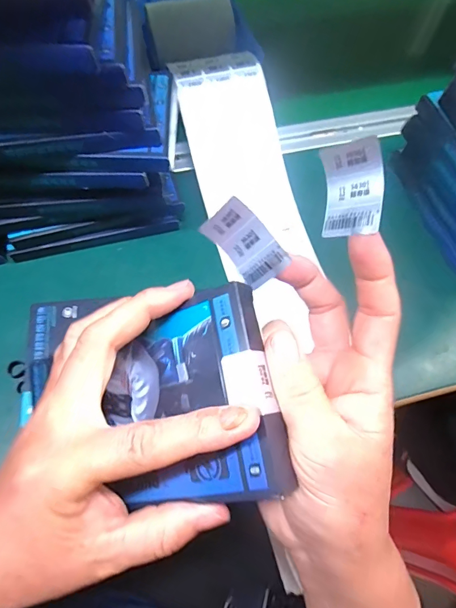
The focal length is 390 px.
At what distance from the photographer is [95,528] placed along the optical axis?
0.169 m

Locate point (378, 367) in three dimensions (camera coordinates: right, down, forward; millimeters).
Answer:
(71, 30, 184)

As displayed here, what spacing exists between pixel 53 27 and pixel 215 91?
21.7cm

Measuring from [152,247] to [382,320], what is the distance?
277 millimetres

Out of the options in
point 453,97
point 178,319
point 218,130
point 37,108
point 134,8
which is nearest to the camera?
point 178,319

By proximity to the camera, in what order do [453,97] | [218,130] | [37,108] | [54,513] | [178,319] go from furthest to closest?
[218,130] > [453,97] > [37,108] > [178,319] > [54,513]

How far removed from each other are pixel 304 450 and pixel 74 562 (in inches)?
4.17

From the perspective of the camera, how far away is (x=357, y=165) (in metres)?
0.182

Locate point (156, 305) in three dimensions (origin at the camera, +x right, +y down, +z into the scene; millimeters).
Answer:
(-35, 1, 188)

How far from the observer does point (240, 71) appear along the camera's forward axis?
0.412 meters

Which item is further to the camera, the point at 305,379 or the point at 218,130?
the point at 218,130

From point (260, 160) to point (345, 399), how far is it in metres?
0.309

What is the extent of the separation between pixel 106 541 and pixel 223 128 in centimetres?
38.1

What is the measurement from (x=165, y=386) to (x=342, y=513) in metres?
0.098

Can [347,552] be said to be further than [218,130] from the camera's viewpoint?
No

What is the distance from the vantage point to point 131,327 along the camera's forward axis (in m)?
0.184

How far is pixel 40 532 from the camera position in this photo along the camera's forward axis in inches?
6.04

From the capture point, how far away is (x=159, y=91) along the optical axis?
1.064ft

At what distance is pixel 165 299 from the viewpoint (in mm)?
191

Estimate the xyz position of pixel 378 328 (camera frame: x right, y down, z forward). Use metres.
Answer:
(0.070, 0.011, 0.183)

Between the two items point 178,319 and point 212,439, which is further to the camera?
point 178,319

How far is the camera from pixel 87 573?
0.165 metres

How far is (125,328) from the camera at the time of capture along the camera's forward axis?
0.182 meters
